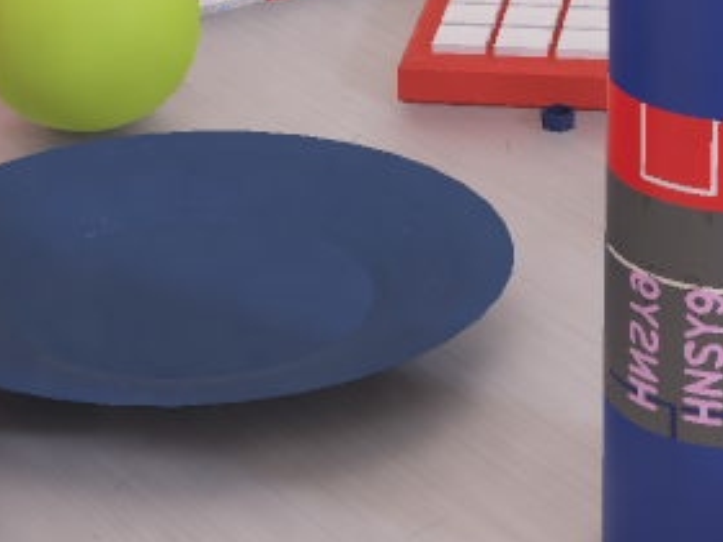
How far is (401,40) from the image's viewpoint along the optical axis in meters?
0.995

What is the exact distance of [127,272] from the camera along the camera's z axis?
83.0cm

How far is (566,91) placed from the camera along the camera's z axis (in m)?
0.933

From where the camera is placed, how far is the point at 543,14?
0.965 m

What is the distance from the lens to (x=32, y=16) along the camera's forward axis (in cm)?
89.3
